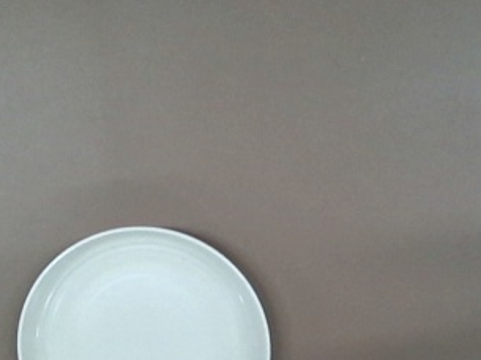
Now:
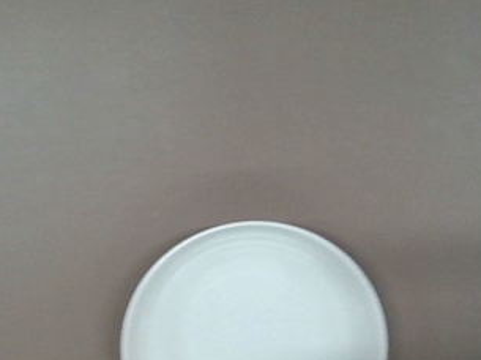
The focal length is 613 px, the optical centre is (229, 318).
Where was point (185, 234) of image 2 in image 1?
[73, 243]
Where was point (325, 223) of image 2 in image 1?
[205, 225]
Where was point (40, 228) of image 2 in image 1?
out of view
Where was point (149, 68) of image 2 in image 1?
[24, 88]
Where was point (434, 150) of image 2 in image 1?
[303, 150]
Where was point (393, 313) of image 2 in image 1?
[279, 308]
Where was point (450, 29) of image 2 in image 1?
[306, 33]
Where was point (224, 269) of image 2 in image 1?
[112, 275]
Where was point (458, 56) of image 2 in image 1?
[316, 58]
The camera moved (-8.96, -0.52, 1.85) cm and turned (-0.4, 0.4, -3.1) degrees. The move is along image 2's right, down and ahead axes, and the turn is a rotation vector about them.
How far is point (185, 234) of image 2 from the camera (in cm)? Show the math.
Same point in image 1: (73, 243)
Lens distortion: small
Without the rotation = (73, 243) rotated by (0.4, -0.4, 3.1) degrees = (73, 230)
Parallax in x = 73 - 185 = -112 px
Pixels from centre = 73 - 229 = -156 px
Depth = (focal length * move right - pixels from centre * move ahead) / parallax = (613 * (-8.96) - (-156) * 1.85) / (-112) = (-5492.48 - (-288.6)) / (-112) = -5203.88 / (-112) = 46.5 cm
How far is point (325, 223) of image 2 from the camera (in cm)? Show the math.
Same point in image 1: (205, 225)
Lens distortion: small
Without the rotation = (205, 225) rotated by (0.4, -0.4, 3.1) degrees = (206, 219)
Parallax in x = 206 - 325 = -119 px
Pixels from centre = 206 - 229 = -23 px
Depth = (focal length * move right - pixels from centre * move ahead) / parallax = (613 * (-8.96) - (-23) * 1.85) / (-119) = (-5492.48 - (-42.55)) / (-119) = -5449.93 / (-119) = 45.8 cm
